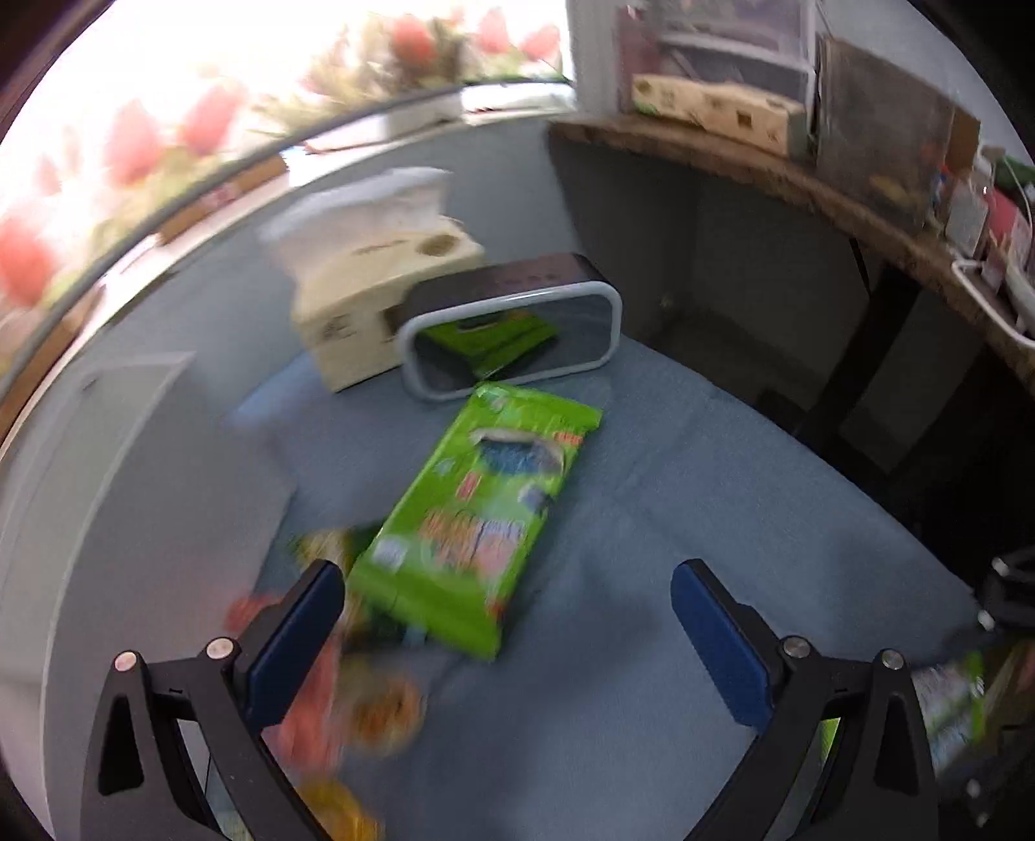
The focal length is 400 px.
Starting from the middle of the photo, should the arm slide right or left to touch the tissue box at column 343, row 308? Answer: left
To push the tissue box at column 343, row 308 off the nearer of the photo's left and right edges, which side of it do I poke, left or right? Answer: right
